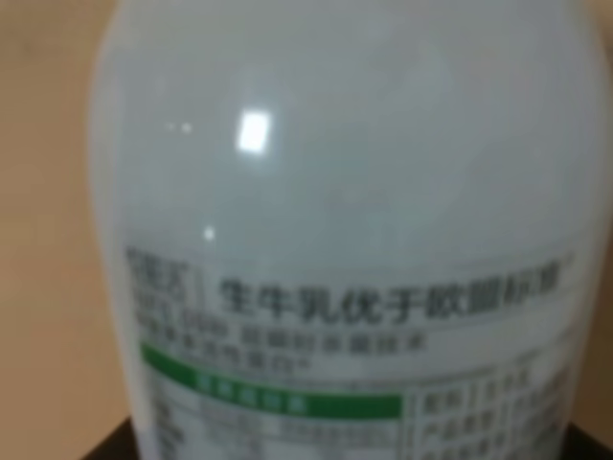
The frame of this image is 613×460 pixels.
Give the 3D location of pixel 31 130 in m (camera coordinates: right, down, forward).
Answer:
(-0.092, -0.033, 0.195)

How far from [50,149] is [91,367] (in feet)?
0.244

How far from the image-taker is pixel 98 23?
190 mm

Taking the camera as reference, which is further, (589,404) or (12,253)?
(12,253)

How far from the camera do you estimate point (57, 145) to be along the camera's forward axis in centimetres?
19.5

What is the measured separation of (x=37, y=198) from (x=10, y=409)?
0.244 feet

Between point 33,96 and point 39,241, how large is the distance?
48mm

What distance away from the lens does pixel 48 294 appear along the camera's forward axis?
0.653ft

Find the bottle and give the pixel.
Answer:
(354, 220)

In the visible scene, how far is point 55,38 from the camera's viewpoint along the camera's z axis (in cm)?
19.2

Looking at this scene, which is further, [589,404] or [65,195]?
[65,195]

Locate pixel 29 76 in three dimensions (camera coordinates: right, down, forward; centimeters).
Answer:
(-9.2, -5.1, 19.4)

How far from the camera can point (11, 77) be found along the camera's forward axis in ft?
0.637

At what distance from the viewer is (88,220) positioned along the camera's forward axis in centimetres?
19.6

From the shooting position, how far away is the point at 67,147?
19.4 centimetres

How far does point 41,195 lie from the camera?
0.196 m
